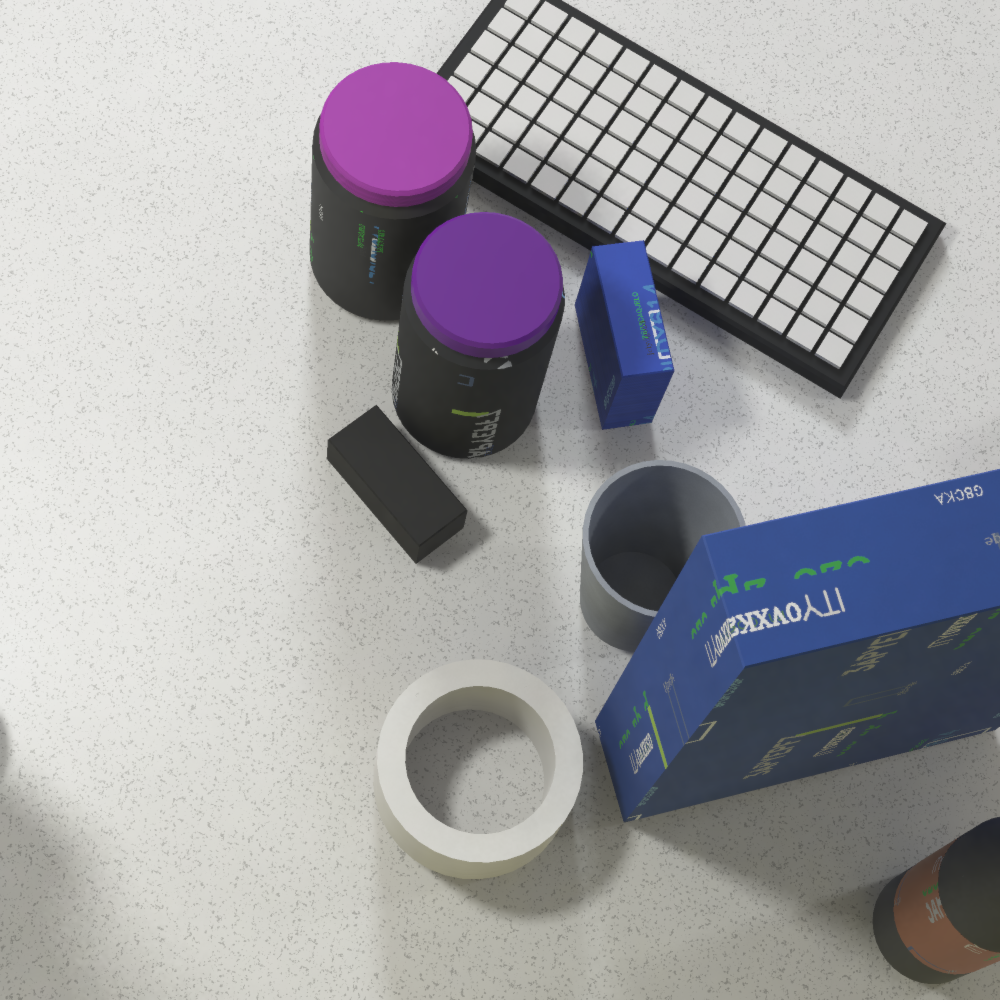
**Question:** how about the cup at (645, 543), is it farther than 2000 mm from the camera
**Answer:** nope

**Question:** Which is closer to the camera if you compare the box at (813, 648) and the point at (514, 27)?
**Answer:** the box at (813, 648)

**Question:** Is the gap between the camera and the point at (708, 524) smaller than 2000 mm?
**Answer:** yep

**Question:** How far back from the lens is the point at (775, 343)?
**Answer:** 1170 mm

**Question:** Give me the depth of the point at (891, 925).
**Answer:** 1041 mm

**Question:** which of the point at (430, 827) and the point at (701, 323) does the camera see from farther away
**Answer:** the point at (701, 323)

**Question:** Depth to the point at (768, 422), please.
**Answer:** 1168 mm

